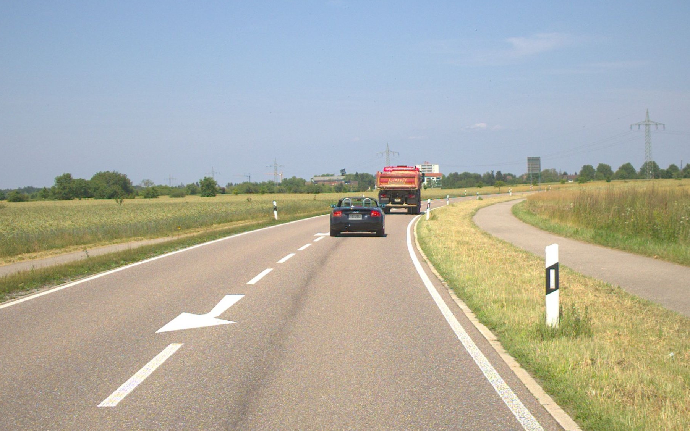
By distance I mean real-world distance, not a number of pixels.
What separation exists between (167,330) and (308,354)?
2.51 metres

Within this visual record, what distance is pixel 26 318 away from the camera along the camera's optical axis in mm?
15092

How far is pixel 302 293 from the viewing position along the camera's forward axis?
18824 mm

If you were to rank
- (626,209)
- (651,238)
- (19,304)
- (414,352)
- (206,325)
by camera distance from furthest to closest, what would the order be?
(626,209)
(651,238)
(19,304)
(206,325)
(414,352)

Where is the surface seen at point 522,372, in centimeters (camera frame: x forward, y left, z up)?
(1105, -150, -131)

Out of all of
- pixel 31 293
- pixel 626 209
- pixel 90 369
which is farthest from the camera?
pixel 626 209

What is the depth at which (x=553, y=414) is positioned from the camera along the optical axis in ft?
29.6

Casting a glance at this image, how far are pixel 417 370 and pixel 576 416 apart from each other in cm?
242

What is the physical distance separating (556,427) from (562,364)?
2383 millimetres

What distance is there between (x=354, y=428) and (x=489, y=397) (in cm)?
160

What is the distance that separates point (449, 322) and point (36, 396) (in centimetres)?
653

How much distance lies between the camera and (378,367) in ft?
36.8

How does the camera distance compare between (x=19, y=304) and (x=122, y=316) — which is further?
(x=19, y=304)

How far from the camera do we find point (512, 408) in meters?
9.25

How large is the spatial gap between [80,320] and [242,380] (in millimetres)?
4963

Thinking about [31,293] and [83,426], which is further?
[31,293]

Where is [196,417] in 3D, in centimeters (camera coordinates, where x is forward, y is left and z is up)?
(874, 99, -134)

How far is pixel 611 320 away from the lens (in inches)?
581

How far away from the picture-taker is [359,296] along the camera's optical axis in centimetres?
1848

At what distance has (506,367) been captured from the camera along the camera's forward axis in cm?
1141

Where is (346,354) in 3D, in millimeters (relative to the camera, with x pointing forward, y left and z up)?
(12081, -11, -1278)

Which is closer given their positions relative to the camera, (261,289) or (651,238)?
(261,289)

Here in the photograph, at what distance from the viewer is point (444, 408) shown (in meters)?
9.15
